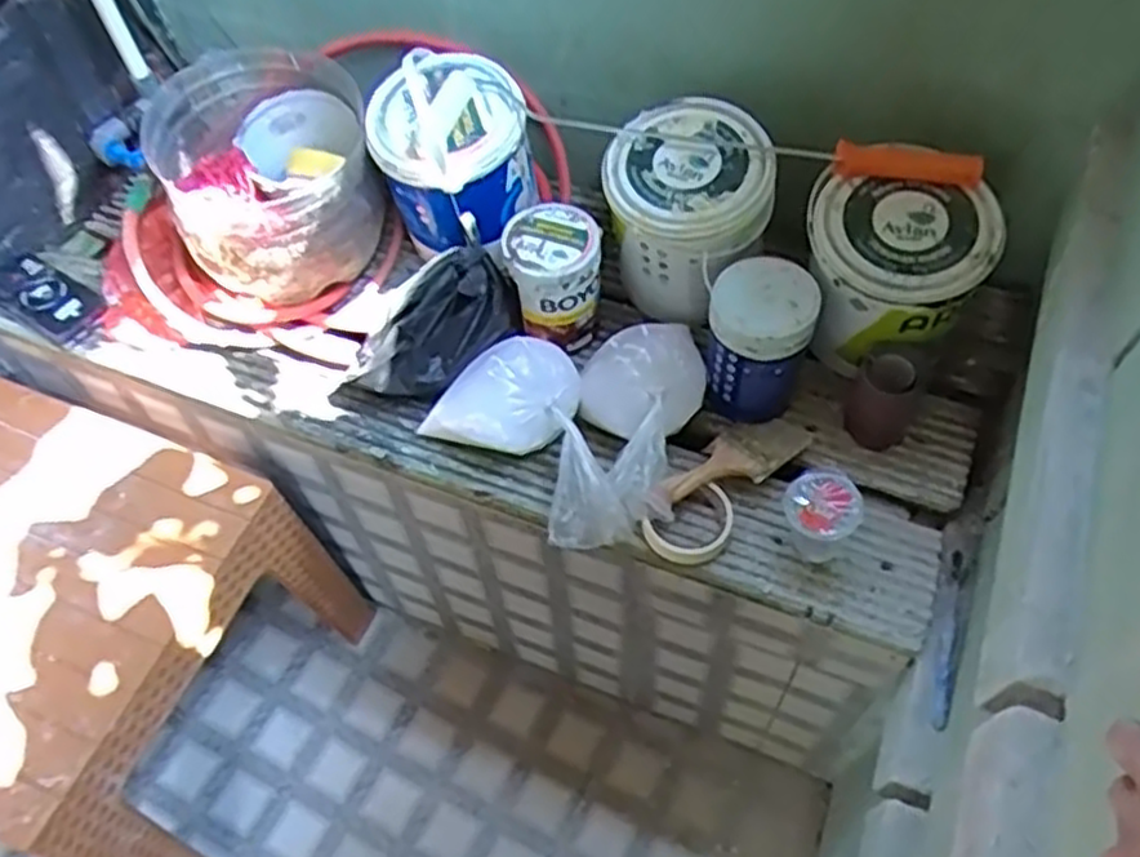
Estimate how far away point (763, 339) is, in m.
0.926
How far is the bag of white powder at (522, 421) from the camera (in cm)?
96.8
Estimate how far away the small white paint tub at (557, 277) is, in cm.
105.9
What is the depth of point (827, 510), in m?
0.879
